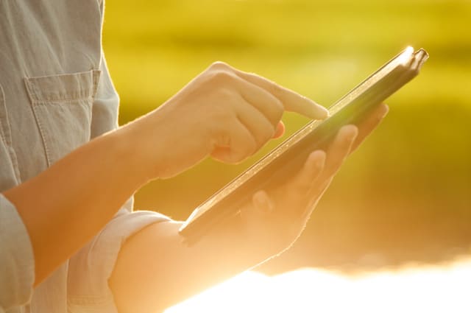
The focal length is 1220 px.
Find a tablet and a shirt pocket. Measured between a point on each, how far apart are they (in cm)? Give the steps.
Tablet: at (303, 144), depth ≈ 97.4 cm
Shirt pocket: at (62, 110), depth ≈ 109.8 cm
Difference in the image plane ≈ 21.2 cm
Depth difference = 109.8 - 97.4 = 12.4 cm
Straight-line distance = sqrt(difference in the image plane^2 + depth difference^2) = sqrt(21.2^2 + 12.4^2) = 24.6 cm
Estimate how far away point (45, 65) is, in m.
1.09
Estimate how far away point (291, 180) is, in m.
1.00
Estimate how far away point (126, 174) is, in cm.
95.7
